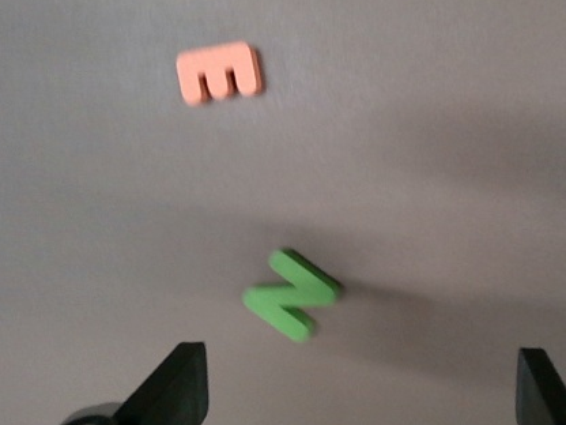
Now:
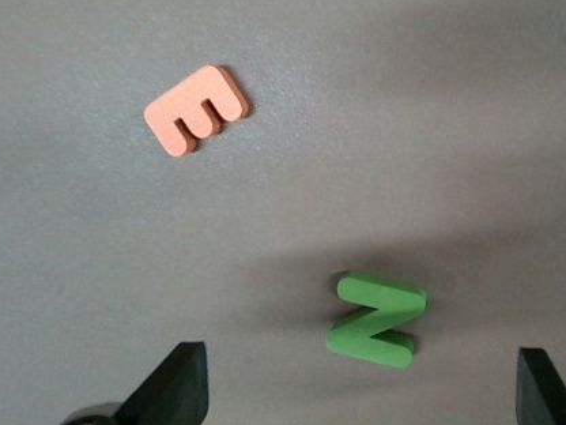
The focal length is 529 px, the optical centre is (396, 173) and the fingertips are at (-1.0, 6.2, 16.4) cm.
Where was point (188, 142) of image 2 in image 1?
[202, 94]
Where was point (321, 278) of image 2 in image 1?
[261, 242]
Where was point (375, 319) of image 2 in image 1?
[290, 294]
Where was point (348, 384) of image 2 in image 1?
[246, 338]
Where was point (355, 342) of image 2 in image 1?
[267, 306]
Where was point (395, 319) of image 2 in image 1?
[306, 301]
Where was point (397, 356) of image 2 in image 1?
[296, 331]
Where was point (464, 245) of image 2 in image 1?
[384, 266]
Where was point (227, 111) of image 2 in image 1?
[243, 83]
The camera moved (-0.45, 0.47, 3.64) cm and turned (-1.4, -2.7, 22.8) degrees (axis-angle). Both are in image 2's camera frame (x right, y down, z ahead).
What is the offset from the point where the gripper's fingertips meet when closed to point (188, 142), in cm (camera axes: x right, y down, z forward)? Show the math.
In image 1: (202, 94)
Lens distortion: small
Without the rotation = (202, 94) rotated by (1.4, 2.7, -22.8) degrees = (211, 158)
Shift in x = 211 − 188 = 23 px
Pixels from centre = 211 − 396 = -185 px
Depth = (focal length × move right − pixels from centre × move ahead) / shift = (529 × (-0.45) − (-185) × 3.64) / 23 = (-238.05 − (-673.4)) / 23 = 435.35 / 23 = 18.9 cm
Right of the camera = (x − centre x) × depth / focal length = (188 − 396) × 18.9 / 529 = -7.4 cm
Down from the camera = (y − centre y) × depth / focal length = (142 − 173) × 18.9 / 529 = -1.1 cm
Offset = (right, down, depth) − fingertips = (-7.4, -1.1, 18.9) − (-1.0, 6.2, 16.4) = (-6.4, -7.3, 2.5) cm
Between the fingers? no
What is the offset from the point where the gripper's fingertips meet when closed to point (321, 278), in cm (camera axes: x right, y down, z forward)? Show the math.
In image 1: (261, 242)
Lens distortion: small
Without the rotation = (261, 242) rotated by (1.4, 2.7, -22.8) degrees = (321, 270)
Shift in y = 270 − 278 = -8 px, too small to triangulate
Depth by eye ≈ 19.4 cm
Right of the camera = (x − centre x) × depth / focal length = (321 − 396) × 19.4 / 529 = -2.8 cm
Down from the camera = (y − centre y) × depth / focal length = (278 − 173) × 19.4 / 529 = 3.9 cm
Offset = (right, down, depth) − fingertips = (-2.8, 3.9, 19.4) − (-1.0, 6.2, 16.4) = (-1.8, -2.3, 3.0) cm
Between the fingers? no
